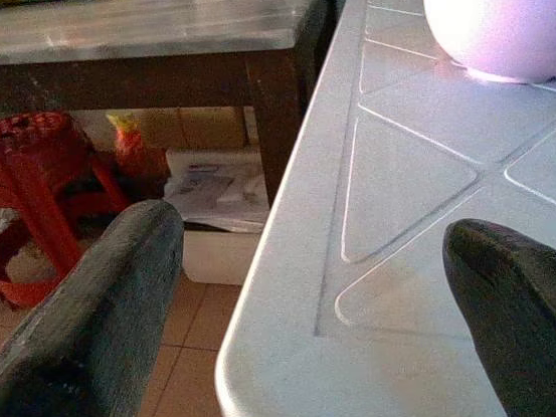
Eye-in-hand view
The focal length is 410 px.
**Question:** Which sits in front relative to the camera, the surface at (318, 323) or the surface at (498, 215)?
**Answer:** the surface at (318, 323)

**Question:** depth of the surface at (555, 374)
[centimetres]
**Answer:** 6.4 centimeters

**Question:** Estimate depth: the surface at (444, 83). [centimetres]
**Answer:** 27.8 centimeters

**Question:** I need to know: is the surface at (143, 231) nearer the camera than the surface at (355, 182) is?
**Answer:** yes

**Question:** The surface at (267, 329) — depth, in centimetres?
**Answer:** 12.8 centimeters

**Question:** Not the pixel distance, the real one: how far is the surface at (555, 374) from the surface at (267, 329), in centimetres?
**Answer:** 8.0 centimeters

